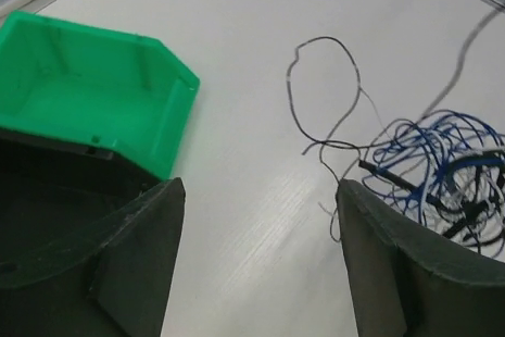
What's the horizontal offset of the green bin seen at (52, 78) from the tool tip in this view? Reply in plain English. The side offset from the fingertips to the green bin seen at (52, 78) works out to 23 cm left.
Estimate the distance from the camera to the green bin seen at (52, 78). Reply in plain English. The green bin seen at (52, 78) appears at a camera distance of 45 cm.
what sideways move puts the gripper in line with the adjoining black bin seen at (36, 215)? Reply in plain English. The left/right displacement of the adjoining black bin seen at (36, 215) relative to the tool tip is 21 cm left.
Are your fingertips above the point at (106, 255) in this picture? Yes.
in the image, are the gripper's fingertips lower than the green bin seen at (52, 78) Yes.
